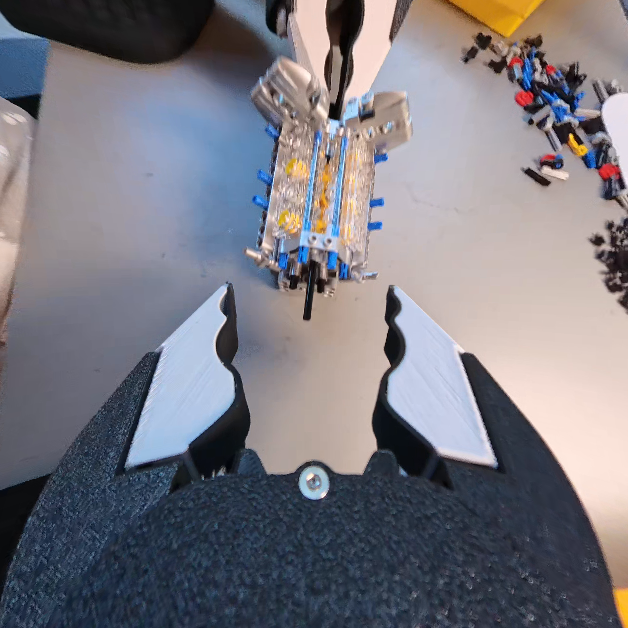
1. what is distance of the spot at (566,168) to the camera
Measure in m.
Roughly 0.24 meters
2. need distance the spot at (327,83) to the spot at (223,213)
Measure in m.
Roughly 0.11 meters
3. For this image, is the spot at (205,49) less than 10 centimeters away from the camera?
Nope
